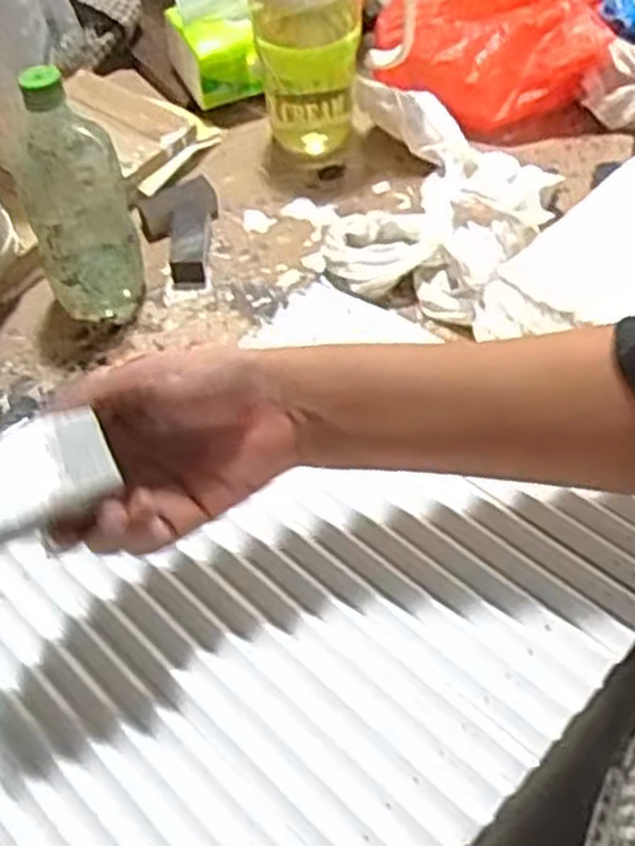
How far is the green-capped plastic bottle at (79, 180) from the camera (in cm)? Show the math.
Edges: (38, 65), (110, 325)
Actual size ≈ 20.9 cm
Apparent size = sqrt((110 - 38)^2 + (325 - 65)^2) = 270 px
Focal length ≈ 910 px
Distance = focal length * actual size / apparent size = 910 * 20.9 / 270 = 70.4 cm
